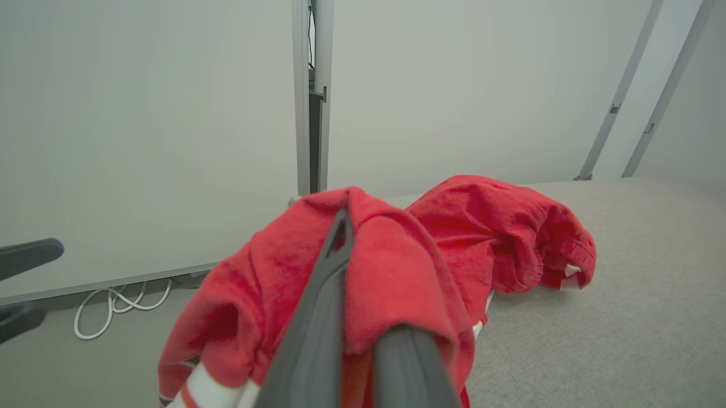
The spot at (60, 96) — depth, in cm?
around 43.9cm

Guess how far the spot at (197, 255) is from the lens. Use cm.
around 66.9cm

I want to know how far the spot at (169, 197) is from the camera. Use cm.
around 58.3cm

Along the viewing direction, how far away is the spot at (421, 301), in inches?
around 2.3in

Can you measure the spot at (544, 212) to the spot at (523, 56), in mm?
around 736mm

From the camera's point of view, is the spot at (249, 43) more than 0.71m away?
no

